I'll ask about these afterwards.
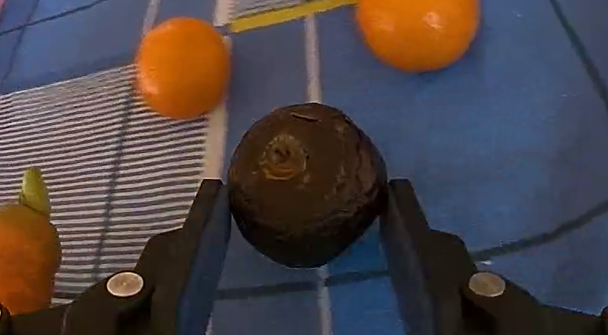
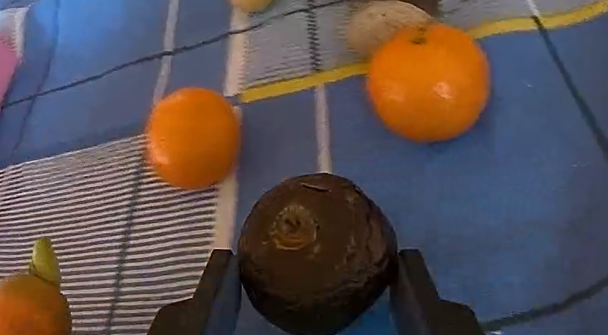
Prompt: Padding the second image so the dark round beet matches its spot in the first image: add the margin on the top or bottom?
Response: bottom

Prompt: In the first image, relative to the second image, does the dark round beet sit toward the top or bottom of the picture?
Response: top

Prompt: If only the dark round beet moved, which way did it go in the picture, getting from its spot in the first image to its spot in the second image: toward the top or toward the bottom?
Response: toward the bottom

